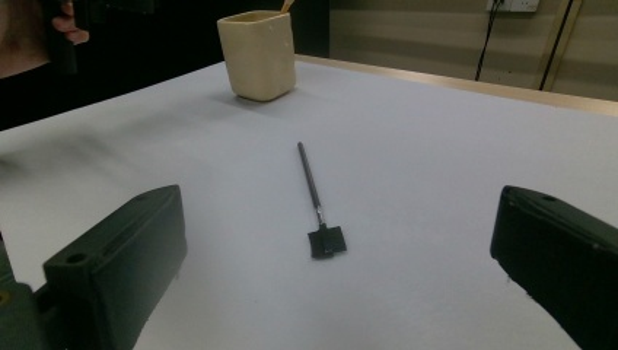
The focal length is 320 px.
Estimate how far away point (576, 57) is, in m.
1.185
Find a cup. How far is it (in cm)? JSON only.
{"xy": [255, 38], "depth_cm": 40.8}
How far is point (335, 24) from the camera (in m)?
1.710
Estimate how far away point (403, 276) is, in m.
0.203
